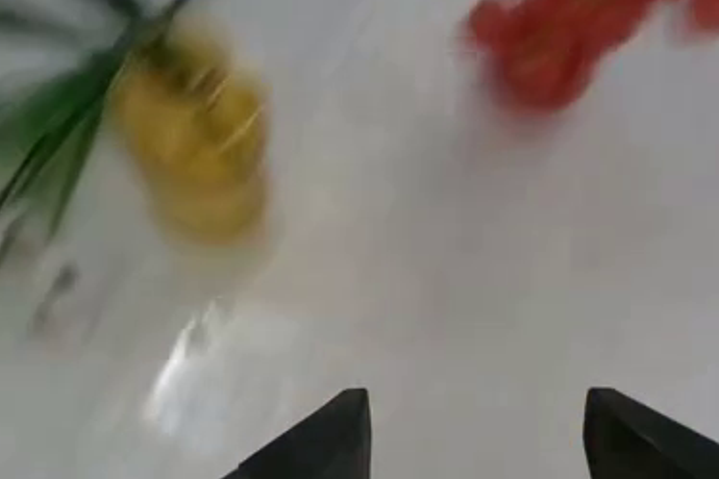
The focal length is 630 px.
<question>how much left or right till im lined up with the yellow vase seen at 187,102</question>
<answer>From here, 11.2 centimeters to the left.</answer>
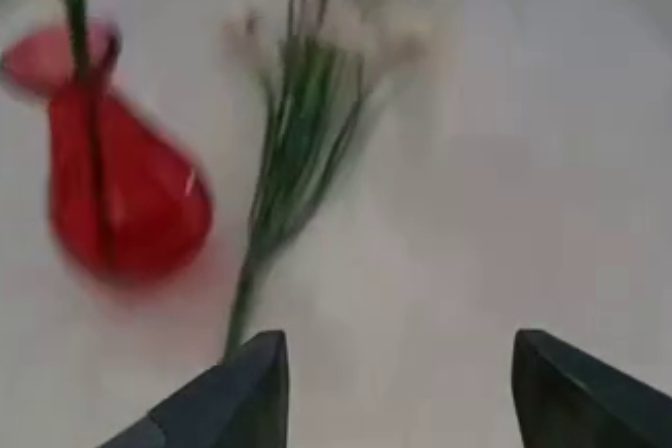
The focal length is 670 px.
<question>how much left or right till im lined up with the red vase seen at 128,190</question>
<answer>From here, 9.1 centimeters to the left.</answer>
